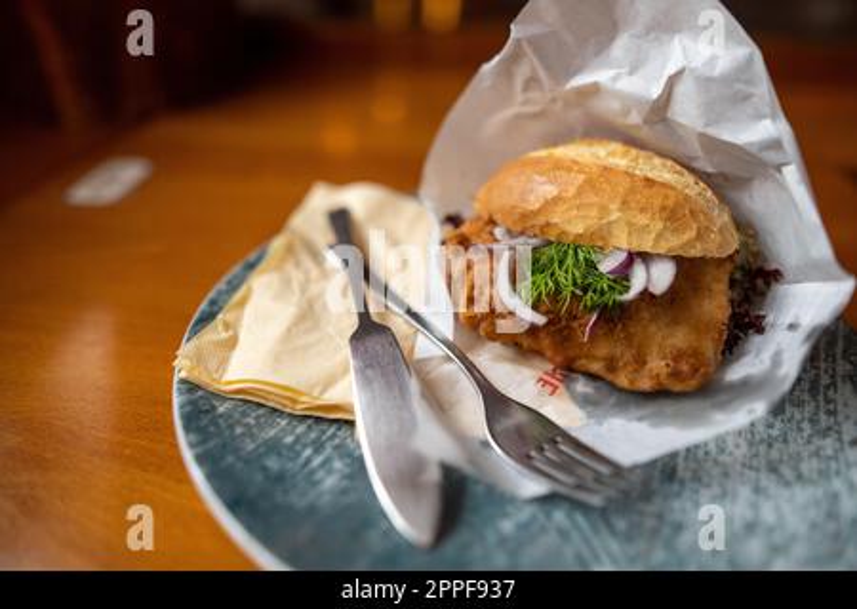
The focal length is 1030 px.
> How far is the metal fork at [522, 425] to the bread bun at [610, 200] (inches)? Answer in JSON.
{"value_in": 4.6}
> How wide should I open the fingers to get around the metal knife at [387, 412] (inches)? Answer in JSON.
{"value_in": 1.0}
> Can you estimate how long the bread bun at [610, 200] is (inches)? Answer in JSON.
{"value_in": 4.6}
> I need the width of the fried chicken sandwich at [606, 265]. [inches] Answer in JSON.
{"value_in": 5.1}
> would the metal fork at [522, 425] be more than 1.3 in across
Answer in JSON.
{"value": false}
